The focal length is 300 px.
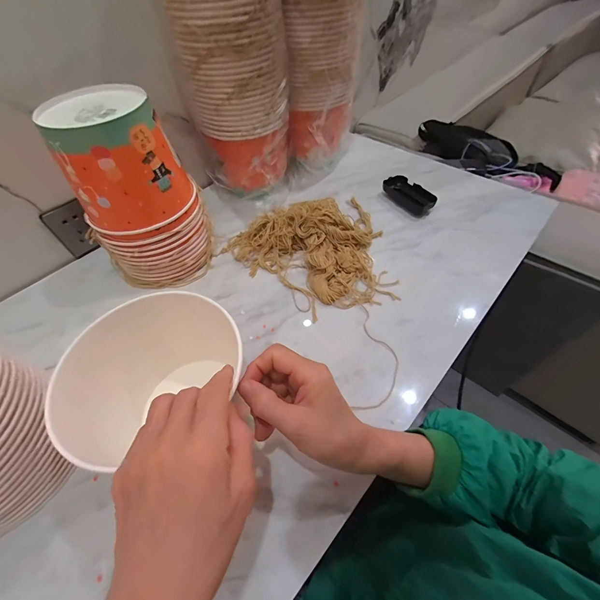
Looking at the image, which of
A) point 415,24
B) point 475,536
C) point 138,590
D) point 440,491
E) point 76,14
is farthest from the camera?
point 415,24

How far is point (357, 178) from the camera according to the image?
680 millimetres

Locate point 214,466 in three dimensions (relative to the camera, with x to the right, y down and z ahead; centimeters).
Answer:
(-5.1, 9.9, 17.7)

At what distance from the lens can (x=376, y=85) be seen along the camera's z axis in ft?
3.111

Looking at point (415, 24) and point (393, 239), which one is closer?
point (393, 239)

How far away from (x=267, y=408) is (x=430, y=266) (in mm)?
368

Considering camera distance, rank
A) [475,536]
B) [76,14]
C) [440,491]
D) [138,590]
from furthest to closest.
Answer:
1. [76,14]
2. [440,491]
3. [475,536]
4. [138,590]

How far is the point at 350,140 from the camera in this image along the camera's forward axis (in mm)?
732

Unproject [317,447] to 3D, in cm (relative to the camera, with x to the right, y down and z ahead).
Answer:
(1.4, 11.8, 24.0)

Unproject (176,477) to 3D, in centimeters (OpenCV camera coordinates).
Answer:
(-7.2, 10.3, 17.3)

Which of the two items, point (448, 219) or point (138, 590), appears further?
point (448, 219)

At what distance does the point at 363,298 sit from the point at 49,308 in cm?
49.1

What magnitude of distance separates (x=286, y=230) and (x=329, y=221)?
75 millimetres

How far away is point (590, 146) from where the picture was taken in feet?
3.176

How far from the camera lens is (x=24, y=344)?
429 mm

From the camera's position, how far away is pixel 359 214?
57.6cm

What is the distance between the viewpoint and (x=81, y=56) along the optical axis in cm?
45.0

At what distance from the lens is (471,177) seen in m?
0.622

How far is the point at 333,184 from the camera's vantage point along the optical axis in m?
0.690

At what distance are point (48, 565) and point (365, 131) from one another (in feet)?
3.702

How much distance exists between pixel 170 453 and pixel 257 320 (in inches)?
10.61

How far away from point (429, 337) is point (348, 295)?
0.128 metres

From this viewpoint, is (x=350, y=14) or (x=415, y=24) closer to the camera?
(x=350, y=14)
